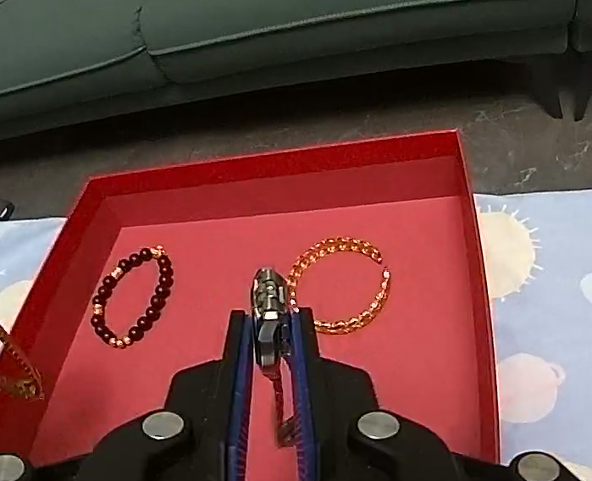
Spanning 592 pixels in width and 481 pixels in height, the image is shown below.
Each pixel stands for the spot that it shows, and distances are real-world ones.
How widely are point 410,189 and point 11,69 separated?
91.4 cm

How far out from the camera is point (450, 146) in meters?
0.274

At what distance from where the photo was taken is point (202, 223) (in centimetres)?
34.2

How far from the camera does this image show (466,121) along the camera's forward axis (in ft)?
3.053

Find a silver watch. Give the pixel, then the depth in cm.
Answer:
[268,309], 12.7 cm

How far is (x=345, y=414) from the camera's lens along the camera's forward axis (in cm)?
8.6

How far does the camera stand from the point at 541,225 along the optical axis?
269 millimetres

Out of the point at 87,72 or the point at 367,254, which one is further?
the point at 87,72

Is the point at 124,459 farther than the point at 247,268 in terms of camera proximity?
No

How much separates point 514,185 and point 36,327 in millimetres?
748

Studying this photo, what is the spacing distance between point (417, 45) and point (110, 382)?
26.38 inches

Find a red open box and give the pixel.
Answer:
(478, 284)

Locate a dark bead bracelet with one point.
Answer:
[135, 296]

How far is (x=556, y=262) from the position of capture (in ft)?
0.824

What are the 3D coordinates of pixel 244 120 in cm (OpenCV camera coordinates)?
(-11.4, -26.4, 112.7)

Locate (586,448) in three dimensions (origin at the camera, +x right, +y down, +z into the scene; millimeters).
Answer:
(124, 92, 186)

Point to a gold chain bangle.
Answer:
(346,284)

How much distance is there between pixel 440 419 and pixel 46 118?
3.366 ft

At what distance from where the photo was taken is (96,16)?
833 mm

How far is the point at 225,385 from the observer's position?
3.58 inches

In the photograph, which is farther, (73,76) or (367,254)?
(73,76)
